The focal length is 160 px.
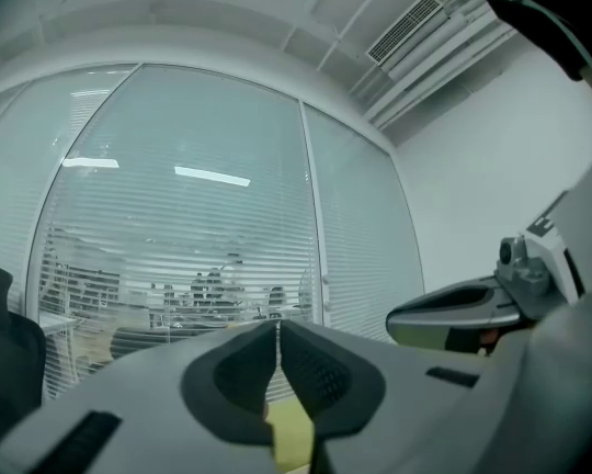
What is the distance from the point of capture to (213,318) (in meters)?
0.41

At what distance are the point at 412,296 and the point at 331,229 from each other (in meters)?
0.83

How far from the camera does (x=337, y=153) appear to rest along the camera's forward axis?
0.97 meters

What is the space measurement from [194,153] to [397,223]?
1.28 meters

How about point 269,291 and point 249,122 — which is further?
point 249,122

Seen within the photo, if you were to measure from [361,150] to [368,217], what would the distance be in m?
0.60

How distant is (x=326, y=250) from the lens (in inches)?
26.69

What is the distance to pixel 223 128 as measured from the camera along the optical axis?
605mm

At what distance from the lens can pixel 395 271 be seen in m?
0.94

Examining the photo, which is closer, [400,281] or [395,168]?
[400,281]

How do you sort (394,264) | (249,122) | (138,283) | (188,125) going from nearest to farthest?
1. (138,283)
2. (188,125)
3. (249,122)
4. (394,264)

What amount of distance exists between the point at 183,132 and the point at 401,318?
0.82 m

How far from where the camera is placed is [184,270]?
408 mm

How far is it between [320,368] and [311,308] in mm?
562

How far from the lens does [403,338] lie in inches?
4.31

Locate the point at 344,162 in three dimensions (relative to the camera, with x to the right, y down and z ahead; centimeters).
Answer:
(30.9, -45.9, 97.7)

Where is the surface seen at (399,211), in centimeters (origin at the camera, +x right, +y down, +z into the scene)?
(81.1, -20.2, 120.0)

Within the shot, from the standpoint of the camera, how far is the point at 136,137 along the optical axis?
0.40 metres

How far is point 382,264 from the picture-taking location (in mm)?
880

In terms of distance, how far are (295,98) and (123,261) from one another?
1.32m

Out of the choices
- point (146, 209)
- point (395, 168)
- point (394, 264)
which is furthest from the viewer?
point (395, 168)

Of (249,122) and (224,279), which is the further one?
(249,122)

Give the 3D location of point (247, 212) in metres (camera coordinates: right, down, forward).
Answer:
(-0.170, -0.088, 0.559)
